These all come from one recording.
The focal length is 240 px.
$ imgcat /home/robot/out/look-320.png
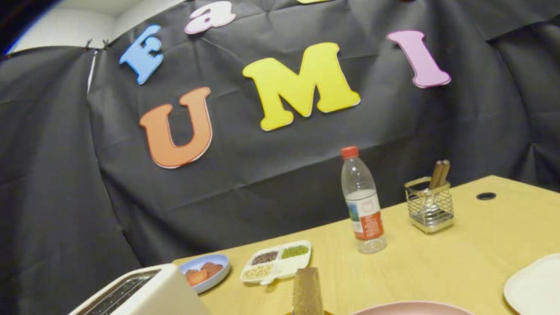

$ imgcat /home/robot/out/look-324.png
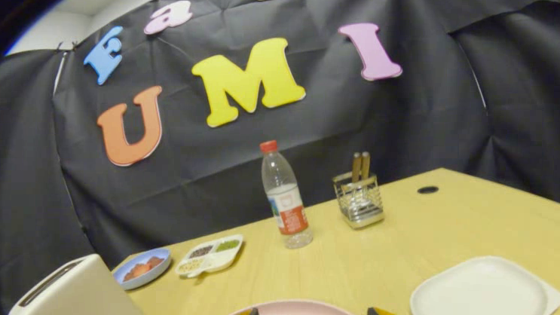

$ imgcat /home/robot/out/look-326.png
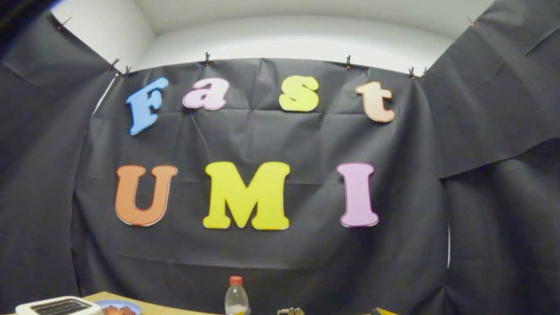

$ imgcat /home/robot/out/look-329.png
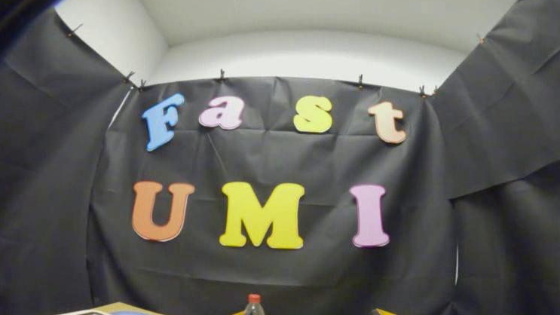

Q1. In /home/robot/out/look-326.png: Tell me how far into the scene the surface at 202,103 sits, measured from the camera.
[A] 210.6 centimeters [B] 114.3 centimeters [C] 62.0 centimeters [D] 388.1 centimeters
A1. B

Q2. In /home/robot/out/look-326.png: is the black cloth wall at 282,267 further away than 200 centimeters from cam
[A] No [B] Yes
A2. A

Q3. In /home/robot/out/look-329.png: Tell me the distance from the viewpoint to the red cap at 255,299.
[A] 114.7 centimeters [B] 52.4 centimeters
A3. B

